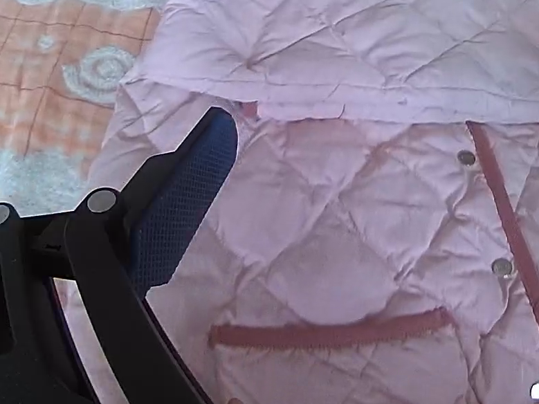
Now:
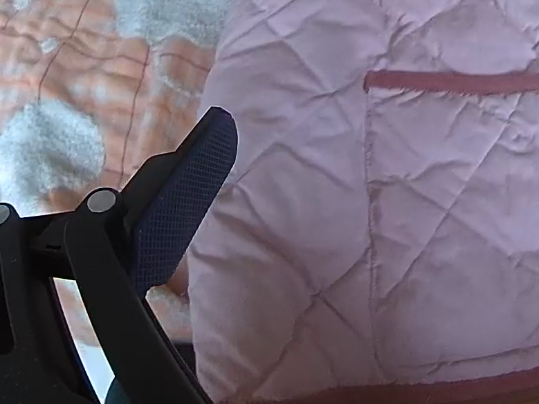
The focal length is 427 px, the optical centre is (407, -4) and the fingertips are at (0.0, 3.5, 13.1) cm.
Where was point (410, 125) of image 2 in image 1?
[258, 385]
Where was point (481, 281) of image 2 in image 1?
out of view
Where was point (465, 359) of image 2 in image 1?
out of view
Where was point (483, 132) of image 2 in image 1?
[333, 391]
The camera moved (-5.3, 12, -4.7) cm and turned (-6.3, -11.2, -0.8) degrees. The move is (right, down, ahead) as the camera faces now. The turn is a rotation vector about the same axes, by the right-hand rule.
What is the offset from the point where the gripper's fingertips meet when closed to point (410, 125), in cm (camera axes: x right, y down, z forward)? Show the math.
Match in image 1: (258, 385)
Lens distortion: too large to triangulate
Estimated depth ≈ 22.9 cm
Right of the camera ≈ 0.2 cm
Down from the camera ≈ 7.1 cm
From the fingertips = (right, down, depth) − fingertips = (0.2, 7.1, 22.9) − (0.0, 3.5, 13.1) = (0.2, 3.6, 9.8) cm
Between the fingers? no
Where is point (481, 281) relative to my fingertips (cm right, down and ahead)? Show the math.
Match in image 1: out of view, so can't triangulate
Estimated depth ≈ 17.6 cm
Right of the camera ≈ 3.7 cm
Down from the camera ≈ 14.2 cm
From the fingertips = (right, down, depth) − fingertips = (3.7, 14.2, 17.6) − (0.0, 3.5, 13.1) = (3.7, 10.7, 4.5) cm
Between the fingers? no
